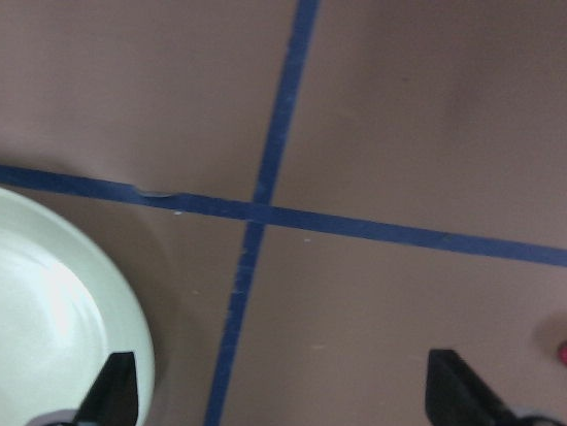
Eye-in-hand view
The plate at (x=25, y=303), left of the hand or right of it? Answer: left
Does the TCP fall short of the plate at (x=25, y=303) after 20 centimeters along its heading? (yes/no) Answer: no
